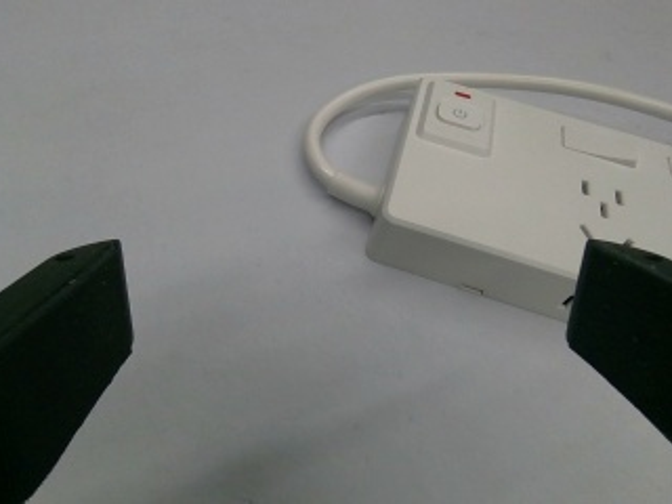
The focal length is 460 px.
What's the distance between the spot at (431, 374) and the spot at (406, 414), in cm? 1.6 cm
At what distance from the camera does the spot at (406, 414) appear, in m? 0.140 m
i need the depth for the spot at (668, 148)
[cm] 19.3 cm
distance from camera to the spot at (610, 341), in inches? 3.4 in
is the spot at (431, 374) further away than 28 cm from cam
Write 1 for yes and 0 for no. 0
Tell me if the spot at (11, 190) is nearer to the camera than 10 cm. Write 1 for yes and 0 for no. 0
